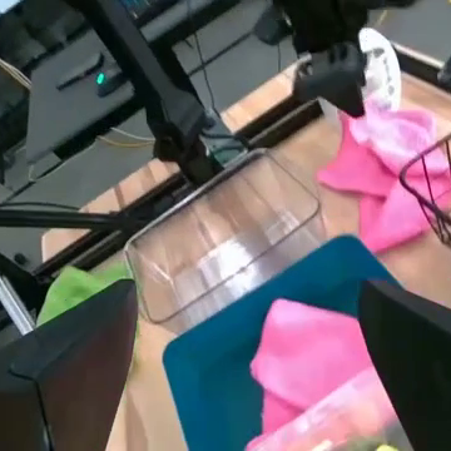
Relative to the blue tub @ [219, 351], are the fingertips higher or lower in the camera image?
higher

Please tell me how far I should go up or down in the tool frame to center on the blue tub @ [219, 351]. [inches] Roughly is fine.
down: 10 inches

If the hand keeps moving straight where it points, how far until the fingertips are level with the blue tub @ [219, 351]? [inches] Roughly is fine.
12 inches

